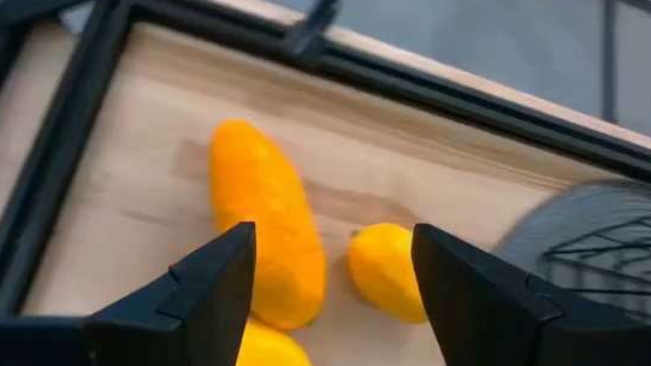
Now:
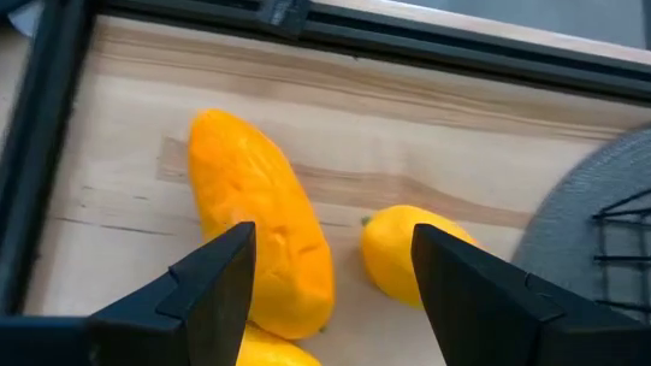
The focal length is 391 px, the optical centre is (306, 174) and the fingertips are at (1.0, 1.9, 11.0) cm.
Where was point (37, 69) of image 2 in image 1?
[80, 63]
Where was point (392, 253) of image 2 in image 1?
[377, 262]
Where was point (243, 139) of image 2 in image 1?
[261, 149]
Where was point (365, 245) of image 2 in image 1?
[352, 254]
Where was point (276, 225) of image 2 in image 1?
[285, 225]
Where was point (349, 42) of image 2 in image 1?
[357, 78]
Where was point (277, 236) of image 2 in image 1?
[286, 235]
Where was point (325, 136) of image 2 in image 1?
[326, 156]
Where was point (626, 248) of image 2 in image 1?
[568, 282]
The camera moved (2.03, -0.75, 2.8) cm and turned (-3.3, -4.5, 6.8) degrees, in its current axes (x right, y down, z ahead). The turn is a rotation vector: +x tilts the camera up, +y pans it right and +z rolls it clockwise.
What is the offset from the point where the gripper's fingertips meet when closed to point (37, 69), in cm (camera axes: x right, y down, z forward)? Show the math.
Same point in image 1: (80, 63)
Lens distortion: small
With the camera's turn undone = (80, 63) rotated by (3.3, 4.5, -6.8) degrees = (104, 69)
Parallax in x = 104 - 37 = 67 px
Pixels from centre = 104 - 306 = -202 px
Depth = (focal length * move right - pixels from centre * move ahead) / parallax = (391 * 2.03 - (-202) * 2.8) / 67 = (793.73 - (-565.6)) / 67 = 1359.33 / 67 = 20.3 cm
Right of the camera: about -14.1 cm
Down from the camera: about -5.6 cm
From the fingertips = (right, down, depth) - fingertips = (-14.1, -5.6, 20.3) - (1.0, 1.9, 11.0) = (-15.1, -7.5, 9.3) cm
Between the fingers? no
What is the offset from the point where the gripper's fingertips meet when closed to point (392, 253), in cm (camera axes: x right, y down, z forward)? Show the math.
Same point in image 1: (377, 262)
Lens distortion: small
With the camera's turn undone = (377, 262) rotated by (3.3, 4.5, -6.8) degrees = (417, 229)
Parallax in x = 417 - 392 = 25 px
Pixels from centre = 417 - 306 = 111 px
Depth = (focal length * move right - pixels from centre * move ahead) / parallax = (391 * 2.03 - 111 * 2.8) / 25 = (793.73 - 310.8) / 25 = 482.93 / 25 = 19.3 cm
Right of the camera = (x - centre x) * depth / focal length = (392 - 306) * 19.3 / 391 = 4.2 cm
Down from the camera = (y - centre y) * depth / focal length = (253 - 174) * 19.3 / 391 = 3.9 cm
From the fingertips = (right, down, depth) - fingertips = (4.2, 3.9, 19.3) - (1.0, 1.9, 11.0) = (3.2, 2.0, 8.3) cm
Between the fingers? no
